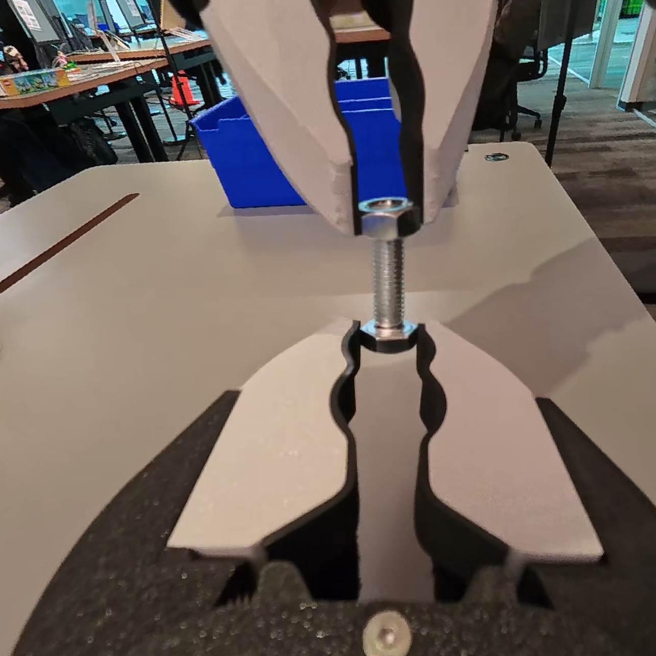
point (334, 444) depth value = 3.2 in
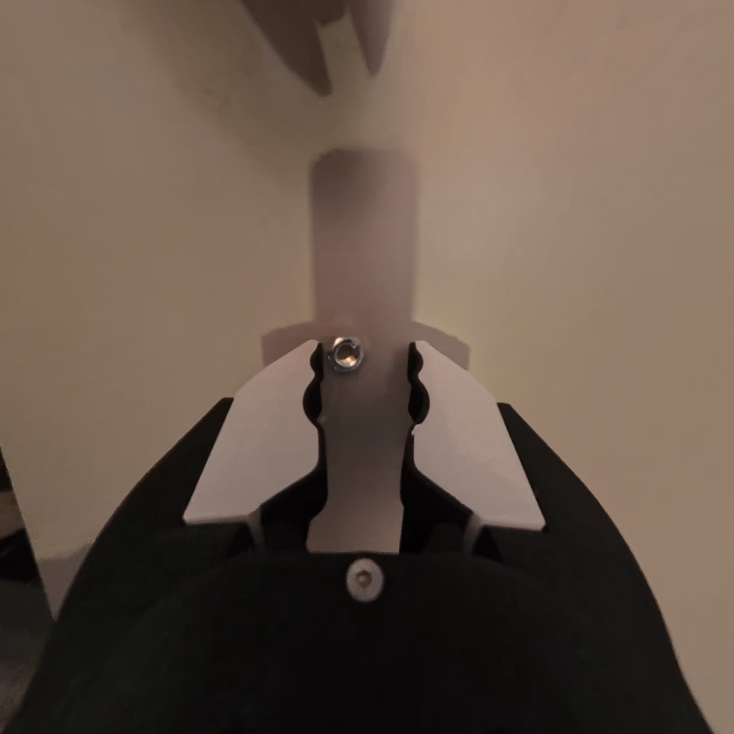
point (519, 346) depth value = 5.9 in
